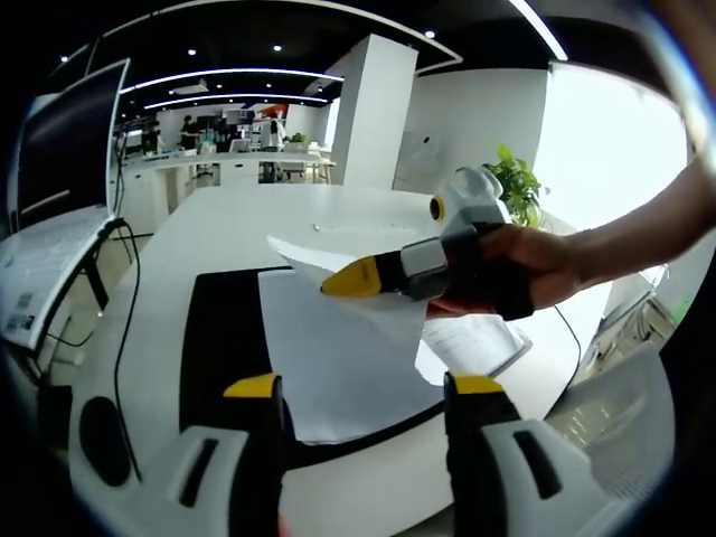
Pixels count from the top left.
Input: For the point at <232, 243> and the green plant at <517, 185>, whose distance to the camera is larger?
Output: the green plant at <517, 185>
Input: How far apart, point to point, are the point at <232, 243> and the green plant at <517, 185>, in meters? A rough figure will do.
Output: 0.97 m
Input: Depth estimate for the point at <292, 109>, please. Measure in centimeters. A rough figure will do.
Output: 564 cm
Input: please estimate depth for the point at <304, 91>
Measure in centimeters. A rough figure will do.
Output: 533 cm
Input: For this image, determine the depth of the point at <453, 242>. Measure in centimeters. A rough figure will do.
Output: 17 cm
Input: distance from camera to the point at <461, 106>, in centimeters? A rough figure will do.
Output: 251 cm
